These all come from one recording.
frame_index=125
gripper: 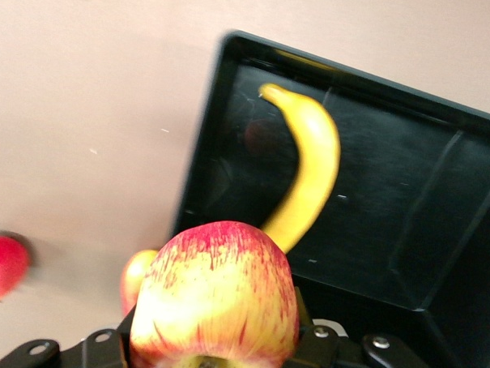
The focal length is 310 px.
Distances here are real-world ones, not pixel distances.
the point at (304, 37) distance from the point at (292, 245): 21.0 cm
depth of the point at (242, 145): 33.9 cm
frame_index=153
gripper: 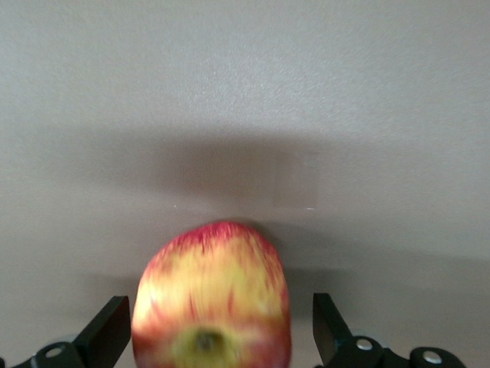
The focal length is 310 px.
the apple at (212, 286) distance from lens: 11.6 cm
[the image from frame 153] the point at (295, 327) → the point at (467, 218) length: 11.0 cm
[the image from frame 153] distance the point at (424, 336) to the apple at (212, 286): 14.0 cm
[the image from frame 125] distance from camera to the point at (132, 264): 36.0 cm
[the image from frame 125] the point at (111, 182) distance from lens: 36.5 cm
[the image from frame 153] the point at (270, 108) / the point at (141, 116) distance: 6.5 cm
